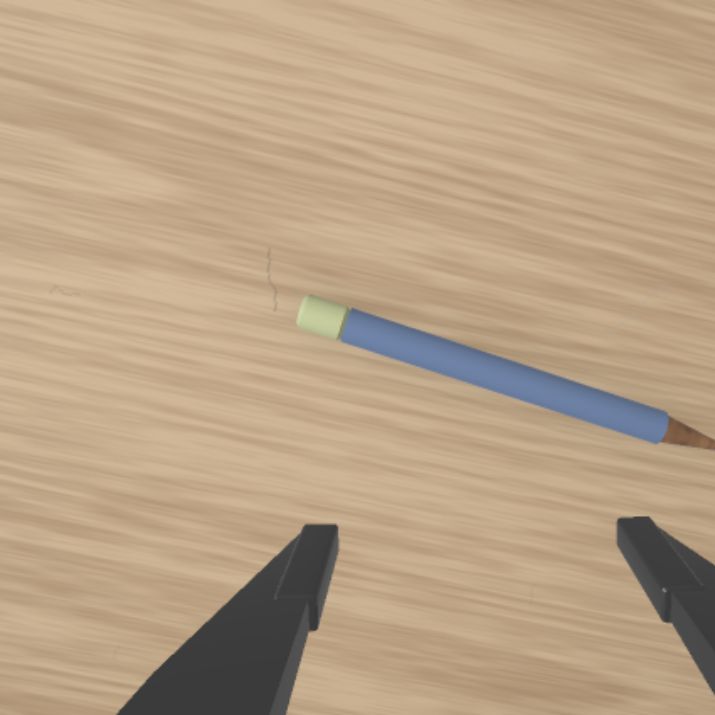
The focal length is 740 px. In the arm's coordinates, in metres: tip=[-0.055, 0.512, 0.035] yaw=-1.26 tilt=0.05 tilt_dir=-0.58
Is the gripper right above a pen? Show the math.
Pen: at (497, 374)
Where the gripper would land: (463, 485)
Error right in the image ≈ 0.008 m
Error up in the image ≈ 0.032 m
Image right, in the arm's axes = (cos(yaw), sin(yaw)) = (cos(-1.26), sin(-1.26)) = (0.306, -0.952)
Image up, in the arm's axes = (-sin(yaw), cos(yaw)) = (0.952, 0.306)
Move = error right * image right + error up * image up = 0.008 * (0.306, -0.952) + 0.032 * (0.952, 0.306) = (0.033, 0.002) m
New position = tip + move = (-0.055, 0.512) + (0.033, 0.002) = (-0.022, 0.514) m
Distance to move = sqrt(0.033^2 + 0.002^2) = 0.033 m
Lined up (within 0.02 m)? 0.033 >= 0.02, so no
